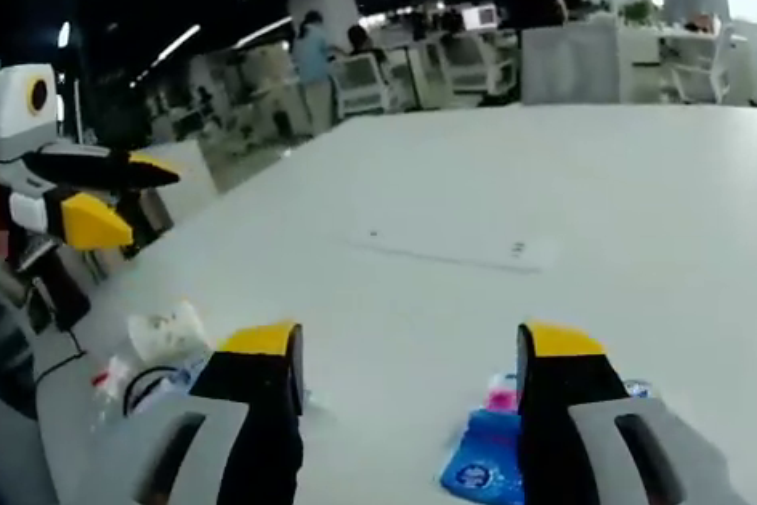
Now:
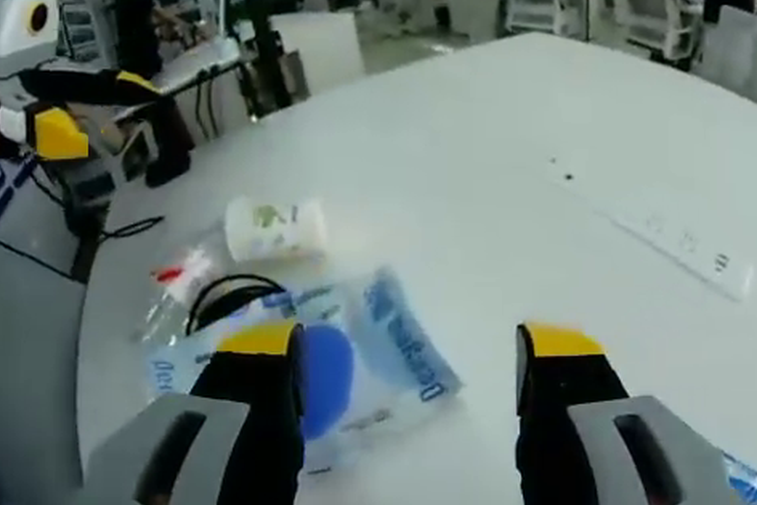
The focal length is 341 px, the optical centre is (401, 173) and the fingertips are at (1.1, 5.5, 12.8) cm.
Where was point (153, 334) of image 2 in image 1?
[101, 422]
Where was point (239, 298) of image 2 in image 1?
[154, 386]
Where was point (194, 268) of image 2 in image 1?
[117, 371]
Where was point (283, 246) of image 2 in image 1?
[173, 340]
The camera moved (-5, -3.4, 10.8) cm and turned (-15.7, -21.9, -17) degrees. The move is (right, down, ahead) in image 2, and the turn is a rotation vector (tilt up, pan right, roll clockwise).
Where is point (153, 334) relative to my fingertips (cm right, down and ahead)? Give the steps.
Match in image 1: (101, 422)
Lens distortion: too large to triangulate
Depth by eye: about 19.9 cm
Right of the camera: about -20.3 cm
Down from the camera: about 13.2 cm
Offset = (right, down, depth) - fingertips = (-20.3, 13.2, 19.9) - (1.1, 5.5, 12.8) = (-21.4, 7.7, 7.1) cm
Between the fingers? no
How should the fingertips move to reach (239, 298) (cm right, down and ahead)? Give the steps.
Match in image 1: (154, 386)
Lens distortion: too large to triangulate
Depth by eye: about 25.6 cm
Right of the camera: about -14.0 cm
Down from the camera: about 10.9 cm
Offset = (right, down, depth) - fingertips = (-14.0, 10.9, 25.6) - (1.1, 5.5, 12.8) = (-15.1, 5.4, 12.8) cm
Between the fingers? no
